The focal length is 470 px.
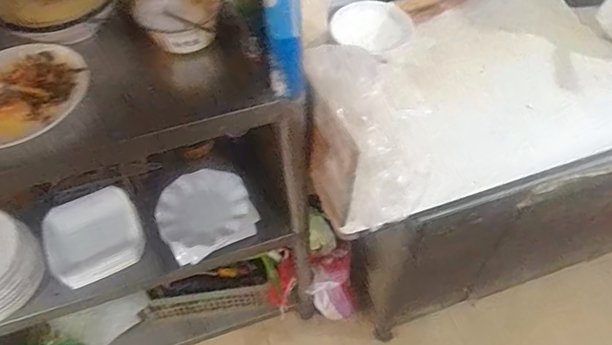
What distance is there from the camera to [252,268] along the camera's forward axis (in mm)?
1457

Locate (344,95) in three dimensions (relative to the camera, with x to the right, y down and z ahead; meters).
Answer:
(0.074, -0.147, 0.905)

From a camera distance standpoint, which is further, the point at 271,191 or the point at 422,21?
the point at 422,21

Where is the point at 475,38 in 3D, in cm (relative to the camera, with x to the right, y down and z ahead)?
(43.9, -34.6, 122.7)

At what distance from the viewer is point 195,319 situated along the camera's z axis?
4.780 ft

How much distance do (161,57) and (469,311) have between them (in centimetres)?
121.6

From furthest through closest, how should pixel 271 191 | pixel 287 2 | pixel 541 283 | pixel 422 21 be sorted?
pixel 541 283, pixel 422 21, pixel 271 191, pixel 287 2

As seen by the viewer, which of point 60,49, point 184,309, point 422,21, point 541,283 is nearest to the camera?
point 60,49

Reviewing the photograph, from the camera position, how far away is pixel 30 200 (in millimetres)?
1086

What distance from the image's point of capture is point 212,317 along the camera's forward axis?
1.457m

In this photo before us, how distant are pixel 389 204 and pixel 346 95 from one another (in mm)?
225

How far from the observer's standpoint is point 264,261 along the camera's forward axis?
1.394 metres

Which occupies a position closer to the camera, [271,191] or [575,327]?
[271,191]

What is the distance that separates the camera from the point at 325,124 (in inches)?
31.16

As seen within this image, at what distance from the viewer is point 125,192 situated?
1101 mm

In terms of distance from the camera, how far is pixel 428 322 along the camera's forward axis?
151.6 cm

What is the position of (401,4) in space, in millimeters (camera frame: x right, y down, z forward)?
(254, -445, 1258)

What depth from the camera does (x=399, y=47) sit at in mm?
1167

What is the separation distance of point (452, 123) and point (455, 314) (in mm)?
752

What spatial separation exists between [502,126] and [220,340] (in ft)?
3.655

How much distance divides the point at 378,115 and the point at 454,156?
0.188 metres

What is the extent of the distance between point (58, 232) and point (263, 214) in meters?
0.452

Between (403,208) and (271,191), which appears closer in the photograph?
(403,208)
